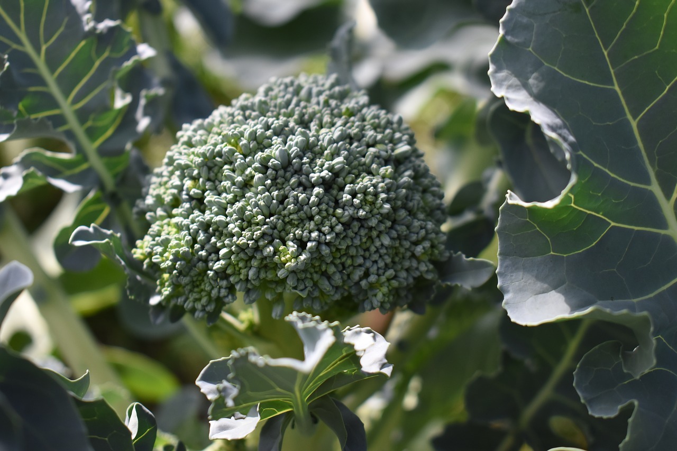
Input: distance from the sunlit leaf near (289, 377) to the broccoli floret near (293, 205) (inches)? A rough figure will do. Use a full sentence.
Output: The distance separating the sunlit leaf near (289, 377) and the broccoli floret near (293, 205) is roughly 2 in.
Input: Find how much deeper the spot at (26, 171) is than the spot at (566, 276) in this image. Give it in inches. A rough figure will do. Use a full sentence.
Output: The range offset of the spot at (26, 171) beyond the spot at (566, 276) is 2 in.
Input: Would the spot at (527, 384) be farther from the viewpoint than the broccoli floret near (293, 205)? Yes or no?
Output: yes
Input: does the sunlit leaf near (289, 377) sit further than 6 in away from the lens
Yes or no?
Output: yes
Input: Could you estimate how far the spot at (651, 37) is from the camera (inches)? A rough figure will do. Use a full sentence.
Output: The distance from the camera to the spot at (651, 37) is 10 in.
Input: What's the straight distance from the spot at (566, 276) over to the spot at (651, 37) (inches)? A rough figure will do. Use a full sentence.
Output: From the spot at (566, 276) to the spot at (651, 37) it is 3 in.
